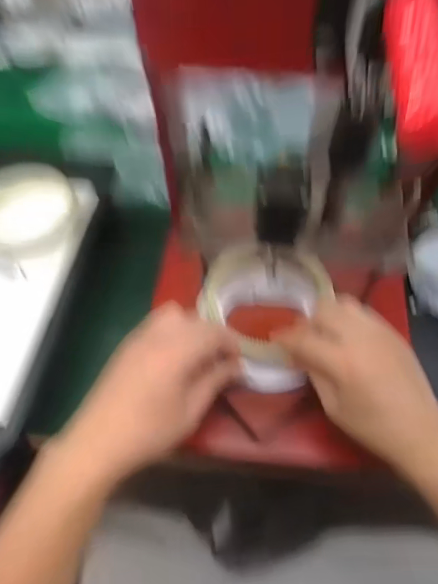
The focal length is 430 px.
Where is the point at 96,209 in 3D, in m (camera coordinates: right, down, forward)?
(-0.151, -0.102, 0.542)

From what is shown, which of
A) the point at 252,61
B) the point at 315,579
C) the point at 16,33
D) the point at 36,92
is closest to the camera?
the point at 252,61

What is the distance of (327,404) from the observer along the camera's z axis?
353mm

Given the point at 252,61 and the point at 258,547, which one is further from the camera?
the point at 258,547

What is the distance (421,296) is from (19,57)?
863 mm

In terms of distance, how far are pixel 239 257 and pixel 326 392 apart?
159 millimetres

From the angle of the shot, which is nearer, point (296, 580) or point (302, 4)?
point (302, 4)

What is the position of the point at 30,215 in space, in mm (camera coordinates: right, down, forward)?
(-232, -94, 540)

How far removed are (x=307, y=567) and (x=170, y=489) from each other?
0.807ft

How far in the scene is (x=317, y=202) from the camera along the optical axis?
348 mm

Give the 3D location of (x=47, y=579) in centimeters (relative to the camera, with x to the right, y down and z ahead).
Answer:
(-12.7, 21.5, 32.2)

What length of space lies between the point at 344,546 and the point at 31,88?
3.089ft

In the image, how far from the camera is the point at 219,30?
28.7 cm

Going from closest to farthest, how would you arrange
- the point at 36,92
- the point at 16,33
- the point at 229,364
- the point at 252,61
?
the point at 252,61 → the point at 229,364 → the point at 36,92 → the point at 16,33

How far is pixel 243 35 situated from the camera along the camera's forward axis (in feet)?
0.943

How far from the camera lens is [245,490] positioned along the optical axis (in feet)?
2.766

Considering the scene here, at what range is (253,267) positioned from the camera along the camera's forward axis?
438 mm

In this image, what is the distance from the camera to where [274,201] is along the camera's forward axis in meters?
0.325

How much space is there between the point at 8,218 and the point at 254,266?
1.038 ft

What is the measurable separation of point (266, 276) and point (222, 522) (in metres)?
0.611

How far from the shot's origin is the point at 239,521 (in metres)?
0.834

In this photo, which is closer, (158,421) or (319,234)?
(158,421)

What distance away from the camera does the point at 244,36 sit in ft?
0.944
